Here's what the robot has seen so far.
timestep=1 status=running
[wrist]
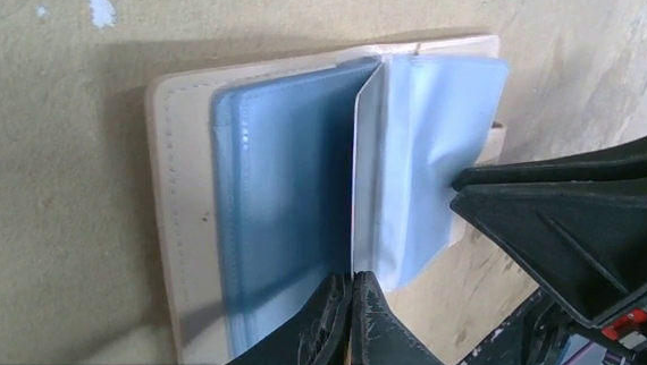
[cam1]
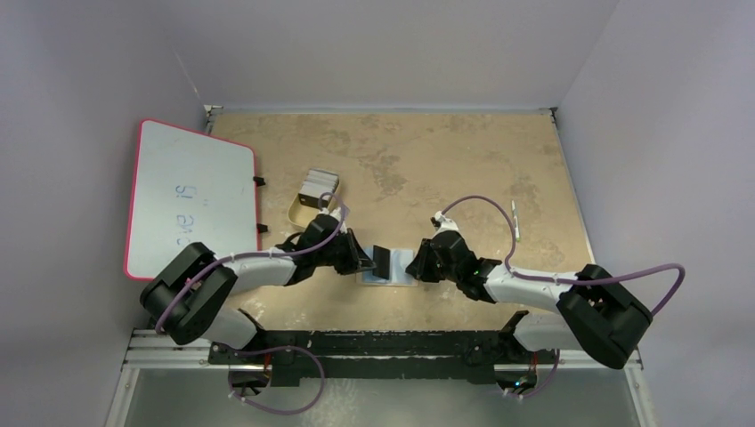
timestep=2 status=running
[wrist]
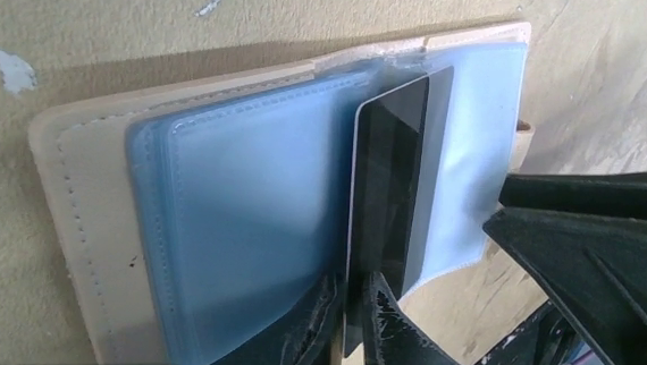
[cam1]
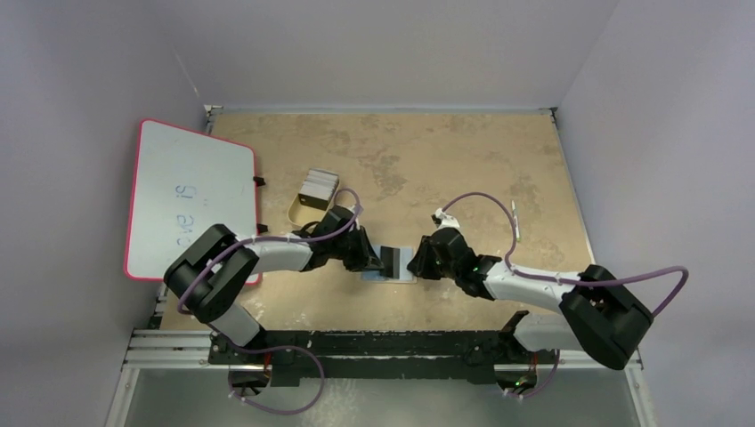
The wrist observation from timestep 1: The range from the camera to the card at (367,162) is 17.2 centimeters.
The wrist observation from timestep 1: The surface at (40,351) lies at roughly 12.2 centimeters from the camera.
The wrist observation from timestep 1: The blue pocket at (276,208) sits 15.0 centimeters from the camera.
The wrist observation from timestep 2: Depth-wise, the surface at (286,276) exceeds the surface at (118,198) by 3.4 centimeters.
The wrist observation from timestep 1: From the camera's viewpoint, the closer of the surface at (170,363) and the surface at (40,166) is the surface at (40,166).
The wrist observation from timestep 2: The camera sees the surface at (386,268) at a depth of 15.6 centimeters.
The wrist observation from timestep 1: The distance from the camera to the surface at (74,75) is 10.9 centimeters.
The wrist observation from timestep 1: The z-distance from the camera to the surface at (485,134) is 21.5 centimeters.
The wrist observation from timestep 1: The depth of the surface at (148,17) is 11.5 centimeters.
